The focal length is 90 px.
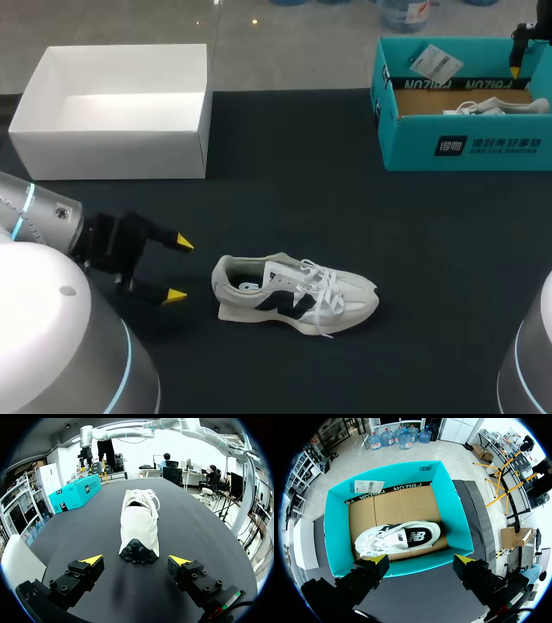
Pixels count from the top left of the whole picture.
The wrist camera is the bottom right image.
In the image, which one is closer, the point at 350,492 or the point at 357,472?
the point at 350,492

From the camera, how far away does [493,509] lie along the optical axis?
1.351m

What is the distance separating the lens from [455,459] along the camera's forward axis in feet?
4.906

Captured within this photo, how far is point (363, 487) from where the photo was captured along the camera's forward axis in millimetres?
254

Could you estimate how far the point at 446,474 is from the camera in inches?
8.94

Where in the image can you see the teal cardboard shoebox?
(336,542)

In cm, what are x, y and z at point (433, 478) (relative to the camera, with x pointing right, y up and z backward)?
(4.7, 17.5, -31.5)

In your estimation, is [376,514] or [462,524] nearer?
[462,524]

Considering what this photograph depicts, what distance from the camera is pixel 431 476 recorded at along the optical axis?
0.306 meters

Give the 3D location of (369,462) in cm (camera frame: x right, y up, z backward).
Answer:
(-101.8, 119.5, -125.4)

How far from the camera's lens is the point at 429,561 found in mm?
219

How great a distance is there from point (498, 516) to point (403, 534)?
1970mm

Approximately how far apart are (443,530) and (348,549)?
38.7cm

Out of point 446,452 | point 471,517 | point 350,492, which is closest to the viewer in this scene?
point 350,492

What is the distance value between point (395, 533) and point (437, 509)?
19.5 cm

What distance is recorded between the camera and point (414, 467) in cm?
24.1

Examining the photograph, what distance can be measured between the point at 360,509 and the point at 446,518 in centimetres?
34.6

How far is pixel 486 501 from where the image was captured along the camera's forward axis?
136.4 centimetres
